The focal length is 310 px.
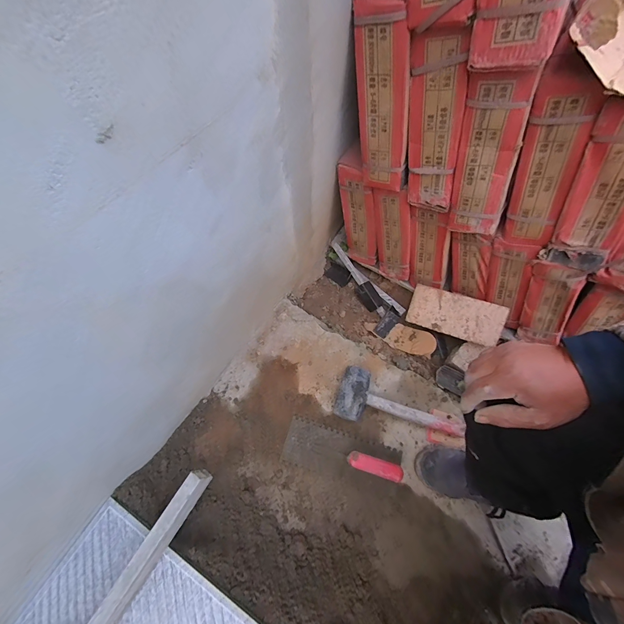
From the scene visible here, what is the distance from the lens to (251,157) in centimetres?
44.7

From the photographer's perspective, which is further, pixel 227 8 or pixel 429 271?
pixel 429 271

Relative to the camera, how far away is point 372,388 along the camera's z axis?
0.79m

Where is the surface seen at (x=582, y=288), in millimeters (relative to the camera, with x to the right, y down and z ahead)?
(579, -50, 654)

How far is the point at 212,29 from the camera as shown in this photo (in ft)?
0.97

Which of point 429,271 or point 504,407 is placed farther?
point 429,271

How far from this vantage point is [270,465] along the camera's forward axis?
69.7cm

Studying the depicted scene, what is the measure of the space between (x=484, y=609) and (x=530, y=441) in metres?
0.49

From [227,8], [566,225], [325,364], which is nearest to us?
[227,8]

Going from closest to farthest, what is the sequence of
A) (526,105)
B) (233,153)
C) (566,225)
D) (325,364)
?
(233,153) < (526,105) < (566,225) < (325,364)

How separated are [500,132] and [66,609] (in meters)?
1.08

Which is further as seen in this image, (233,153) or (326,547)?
(326,547)

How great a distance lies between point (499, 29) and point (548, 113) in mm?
159

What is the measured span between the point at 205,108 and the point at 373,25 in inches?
12.88

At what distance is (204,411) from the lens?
2.391 ft

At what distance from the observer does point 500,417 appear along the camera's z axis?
34.0 cm

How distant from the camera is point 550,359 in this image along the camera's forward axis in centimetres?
32.7

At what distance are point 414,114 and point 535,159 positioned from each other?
223 mm

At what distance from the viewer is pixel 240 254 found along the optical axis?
57.0 cm

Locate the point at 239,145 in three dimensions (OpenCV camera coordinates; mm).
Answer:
(-98, -225, 412)

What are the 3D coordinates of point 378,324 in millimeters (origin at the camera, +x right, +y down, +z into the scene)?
(192, 37, 883)

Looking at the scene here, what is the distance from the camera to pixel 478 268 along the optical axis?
0.77 meters

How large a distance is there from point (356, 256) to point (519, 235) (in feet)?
1.42
